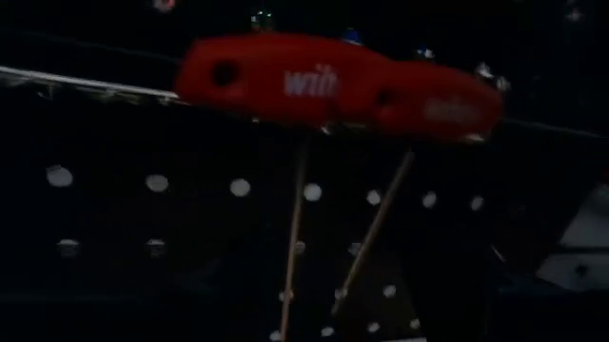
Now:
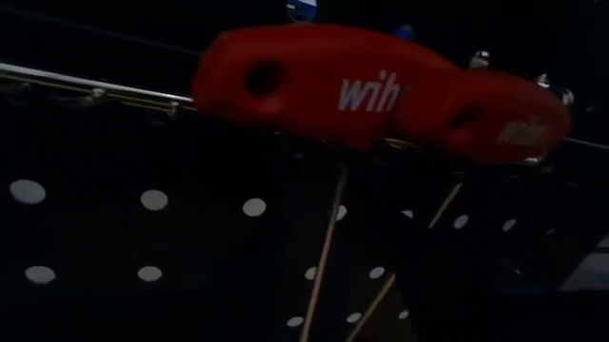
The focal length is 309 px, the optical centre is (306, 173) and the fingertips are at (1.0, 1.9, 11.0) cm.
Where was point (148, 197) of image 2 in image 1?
[152, 180]
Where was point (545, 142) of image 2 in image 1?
[478, 121]
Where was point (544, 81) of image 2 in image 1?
[489, 72]
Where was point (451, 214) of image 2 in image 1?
[416, 191]
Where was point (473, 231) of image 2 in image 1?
[444, 209]
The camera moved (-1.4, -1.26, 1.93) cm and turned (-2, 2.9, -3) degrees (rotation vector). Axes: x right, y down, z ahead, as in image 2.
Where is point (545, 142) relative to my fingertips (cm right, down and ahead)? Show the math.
Same point in image 1: (478, 121)
Lens distortion: small
Corrected for the turn = (478, 121) rotated by (2, -2.9, 3) degrees = (462, 120)
Disparity in x = 462 - 545 = -83 px
Pixels from centre = 462 - 306 = 156 px
Depth = (focal length · move right - pixels from centre · move ahead) / disparity = (309 · (-1.4) - 156 · 1.93) / (-83) = (-432.6 - 301.08) / (-83) = -733.68 / (-83) = 8.8 cm
Right of the camera = (x - centre x) · depth / focal length = (545 - 306) · 8.8 / 309 = 6.8 cm
Down from the camera = (y - centre y) · depth / focal length = (142 - 173) · 8.8 / 309 = -0.9 cm
From the fingertips = (right, down, depth) - fingertips = (6.8, -0.9, 8.8) - (1.0, 1.9, 11.0) = (5.8, -2.8, -2.2) cm
Between the fingers? no
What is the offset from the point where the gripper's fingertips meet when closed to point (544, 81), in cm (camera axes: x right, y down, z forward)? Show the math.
Same point in image 1: (489, 72)
Lens distortion: small
Corrected for the turn = (489, 72) rotated by (2, -2.9, 3) degrees = (476, 72)
Disparity in x = 476 - 544 = -68 px
Pixels from centre = 476 - 306 = 170 px
Depth = (focal length · move right - pixels from centre · move ahead) / disparity = (309 · (-1.4) - 170 · 1.93) / (-68) = (-432.6 - 328.1) / (-68) = -760.7 / (-68) = 11.2 cm
Right of the camera = (x - centre x) · depth / focal length = (544 - 306) · 11.2 / 309 = 8.6 cm
Down from the camera = (y - centre y) · depth / focal length = (81 - 173) · 11.2 / 309 = -3.3 cm
From the fingertips = (right, down, depth) - fingertips = (8.6, -3.3, 11.2) - (1.0, 1.9, 11.0) = (7.6, -5.2, 0.2) cm
Between the fingers? no
